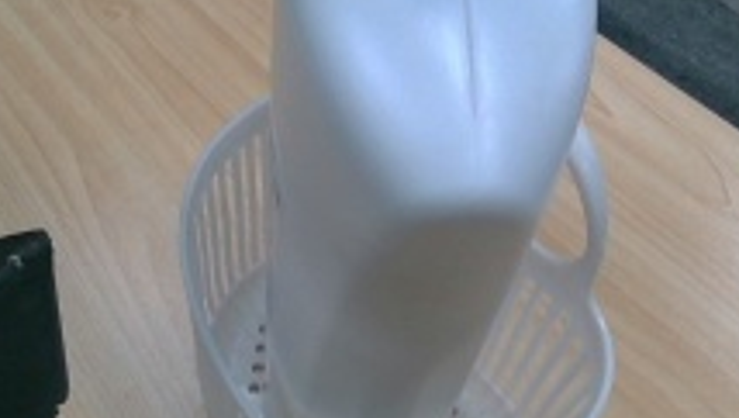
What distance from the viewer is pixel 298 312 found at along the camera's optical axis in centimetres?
15.2

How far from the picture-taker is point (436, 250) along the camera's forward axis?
0.11 metres

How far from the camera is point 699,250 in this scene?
337 mm

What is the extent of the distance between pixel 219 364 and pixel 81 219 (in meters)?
0.16

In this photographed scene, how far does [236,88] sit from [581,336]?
225mm

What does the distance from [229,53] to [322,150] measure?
290 mm

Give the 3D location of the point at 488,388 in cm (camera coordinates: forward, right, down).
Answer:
(26.5, 4.2, 6.3)

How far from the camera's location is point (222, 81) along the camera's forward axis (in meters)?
0.37

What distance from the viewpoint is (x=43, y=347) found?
3.20 inches

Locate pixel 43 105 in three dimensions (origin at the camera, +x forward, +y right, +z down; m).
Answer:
(0.352, -0.154, -0.049)

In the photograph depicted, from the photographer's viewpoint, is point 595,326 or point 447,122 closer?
point 447,122

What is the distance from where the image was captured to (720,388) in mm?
297

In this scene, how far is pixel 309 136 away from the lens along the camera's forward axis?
4.44 inches

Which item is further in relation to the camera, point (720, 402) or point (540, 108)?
point (720, 402)

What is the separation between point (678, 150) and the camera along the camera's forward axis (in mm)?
372

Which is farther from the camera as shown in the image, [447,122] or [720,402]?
[720,402]

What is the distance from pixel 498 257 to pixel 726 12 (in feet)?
5.03
